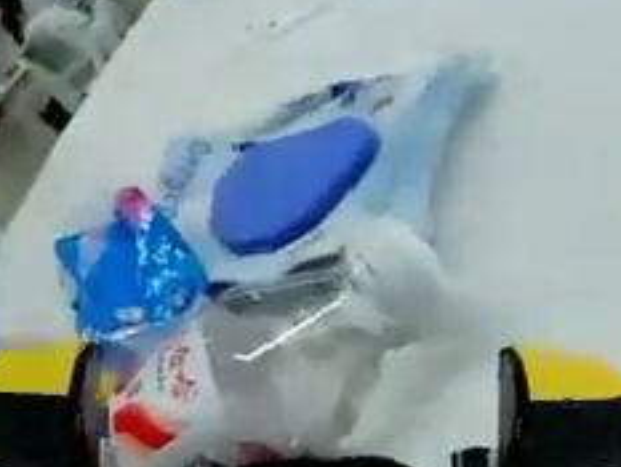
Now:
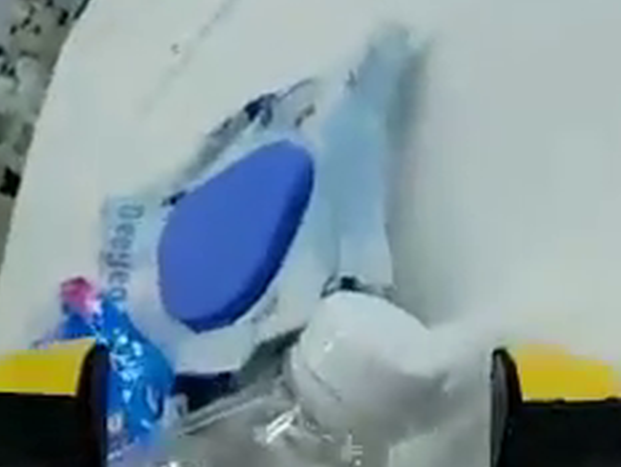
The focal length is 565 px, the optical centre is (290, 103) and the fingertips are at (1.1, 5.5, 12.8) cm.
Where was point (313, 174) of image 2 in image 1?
[376, 151]
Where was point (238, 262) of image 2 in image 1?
[289, 207]
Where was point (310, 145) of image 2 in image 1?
[380, 127]
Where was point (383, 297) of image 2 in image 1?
[424, 241]
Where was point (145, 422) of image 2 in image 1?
[167, 315]
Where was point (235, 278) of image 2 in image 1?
[283, 218]
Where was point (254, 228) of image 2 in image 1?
[313, 181]
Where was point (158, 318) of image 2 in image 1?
[203, 237]
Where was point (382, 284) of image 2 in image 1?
[425, 234]
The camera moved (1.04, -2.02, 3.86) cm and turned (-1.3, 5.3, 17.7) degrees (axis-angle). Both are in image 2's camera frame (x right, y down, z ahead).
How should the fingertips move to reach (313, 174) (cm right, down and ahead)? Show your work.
Same point in image 1: (376, 151)
Lens distortion: small
Corrected for the turn = (376, 151) rotated by (1.3, -5.3, -17.7) degrees = (332, 118)
Shift in y = 118 - 174 = -56 px
Pixels from centre = 118 - 103 = 15 px
Depth = (focal length * move down - pixels from centre * move ahead) / shift = (565 * (-2.02) - 15 * 3.86) / (-56) = (-1141.3 - 57.9) / (-56) = -1199.2 / (-56) = 21.4 cm
Right of the camera = (x - centre x) * depth / focal length = (313 - 290) * 21.4 / 565 = 0.9 cm
Down from the camera = (y - centre y) * depth / focal length = (174 - 103) * 21.4 / 565 = 2.7 cm
From the fingertips = (right, down, depth) - fingertips = (0.9, 2.7, 21.4) - (1.1, 5.5, 12.8) = (-0.2, -2.8, 8.6) cm
Between the fingers? no
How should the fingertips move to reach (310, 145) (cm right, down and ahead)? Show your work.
Same point in image 1: (380, 127)
Lens distortion: small
Corrected for the turn = (380, 127) rotated by (1.3, -5.3, -17.7) degrees = (329, 94)
Shift in y = 94 - 145 = -51 px
Pixels from centre = 94 - 103 = -9 px
Depth = (focal length * move down - pixels from centre * move ahead) / shift = (565 * (-2.02) - (-9) * 3.86) / (-51) = (-1141.3 - (-34.74)) / (-51) = -1106.56 / (-51) = 21.7 cm
Right of the camera = (x - centre x) * depth / focal length = (310 - 290) * 21.7 / 565 = 0.8 cm
Down from the camera = (y - centre y) * depth / focal length = (145 - 103) * 21.7 / 565 = 1.6 cm
From the fingertips = (right, down, depth) - fingertips = (0.8, 1.6, 21.7) - (1.1, 5.5, 12.8) = (-0.3, -3.9, 8.9) cm
Between the fingers? no
